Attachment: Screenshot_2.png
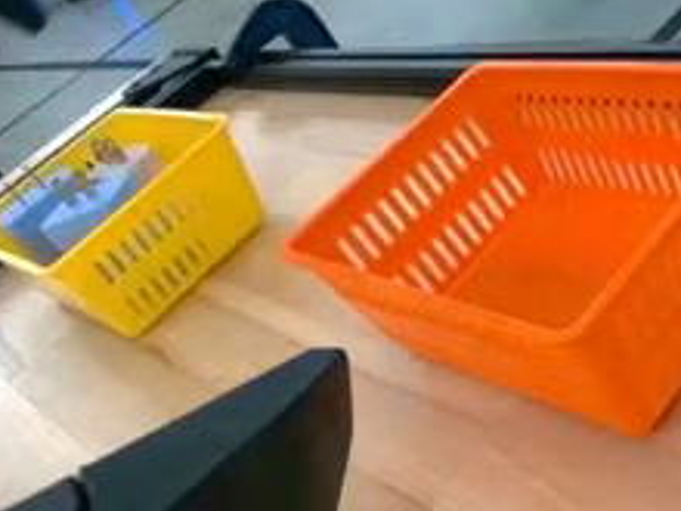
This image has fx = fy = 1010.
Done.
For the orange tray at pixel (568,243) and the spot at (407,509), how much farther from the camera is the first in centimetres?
5
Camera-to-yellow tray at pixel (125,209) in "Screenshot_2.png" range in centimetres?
47
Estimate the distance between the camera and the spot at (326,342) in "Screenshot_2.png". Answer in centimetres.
41
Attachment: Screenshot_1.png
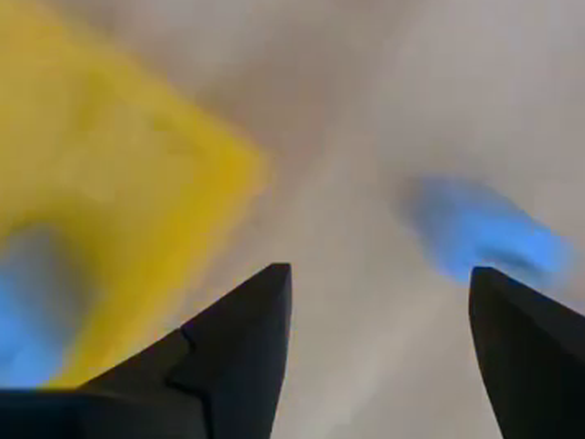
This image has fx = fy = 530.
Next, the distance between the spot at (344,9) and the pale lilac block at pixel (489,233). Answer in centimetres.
11
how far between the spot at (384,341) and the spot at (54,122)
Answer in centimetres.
18
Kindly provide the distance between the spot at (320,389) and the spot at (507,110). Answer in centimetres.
17
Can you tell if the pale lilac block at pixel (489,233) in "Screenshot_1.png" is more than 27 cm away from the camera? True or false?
False
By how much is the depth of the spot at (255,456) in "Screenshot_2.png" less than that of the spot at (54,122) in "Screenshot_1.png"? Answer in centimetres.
13
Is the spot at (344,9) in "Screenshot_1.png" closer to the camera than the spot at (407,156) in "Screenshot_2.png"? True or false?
True
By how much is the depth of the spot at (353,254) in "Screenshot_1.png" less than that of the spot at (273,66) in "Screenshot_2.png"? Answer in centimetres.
44
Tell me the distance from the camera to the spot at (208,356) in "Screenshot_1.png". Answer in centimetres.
7
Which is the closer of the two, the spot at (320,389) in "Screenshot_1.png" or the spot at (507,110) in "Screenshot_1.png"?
spot at (507,110) in "Screenshot_1.png"
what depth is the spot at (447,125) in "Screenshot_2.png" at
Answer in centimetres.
38
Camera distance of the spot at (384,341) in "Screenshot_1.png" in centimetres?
27
